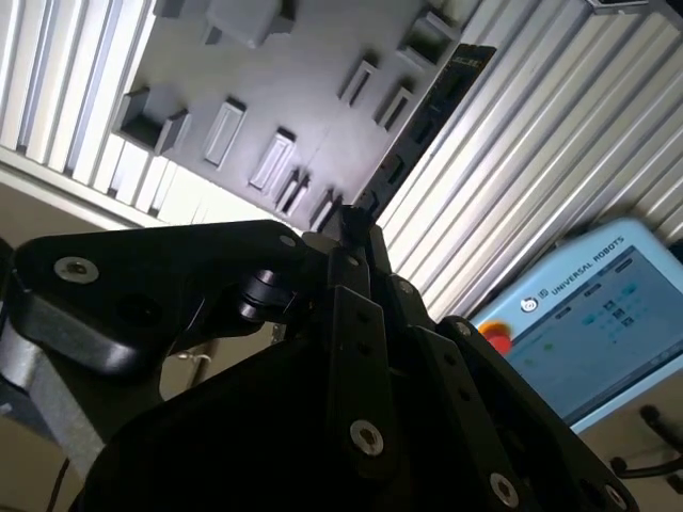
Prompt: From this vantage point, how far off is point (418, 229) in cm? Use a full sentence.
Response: The camera is separated from point (418, 229) by 41.4 cm.

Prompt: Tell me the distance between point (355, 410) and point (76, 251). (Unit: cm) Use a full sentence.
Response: Measured point to point, point (355, 410) and point (76, 251) are 5.6 cm apart.

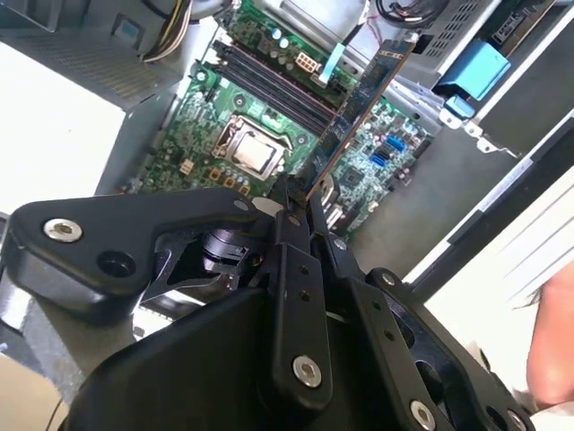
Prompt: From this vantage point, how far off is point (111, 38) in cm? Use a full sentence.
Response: The camera is separated from point (111, 38) by 32.9 cm.

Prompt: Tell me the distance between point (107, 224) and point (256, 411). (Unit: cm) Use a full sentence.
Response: Measured point to point, point (107, 224) and point (256, 411) are 5.0 cm apart.

